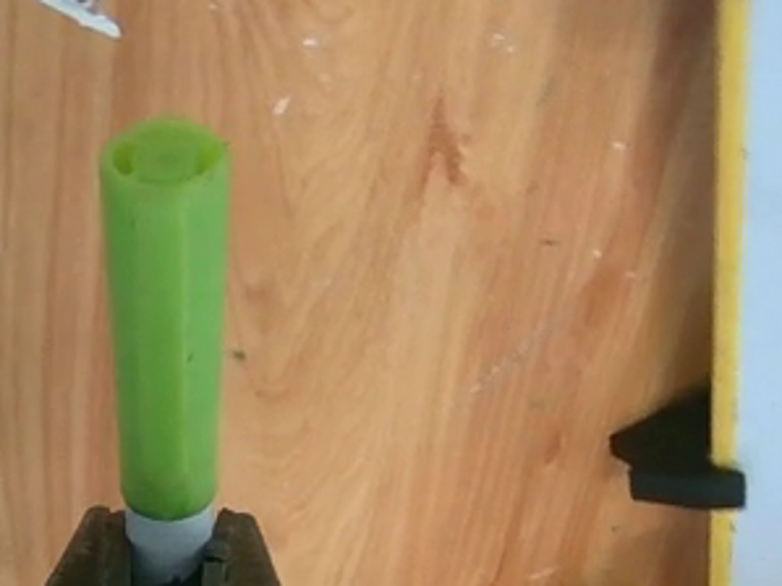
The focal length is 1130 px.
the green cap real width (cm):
1.0
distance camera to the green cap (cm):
9.7
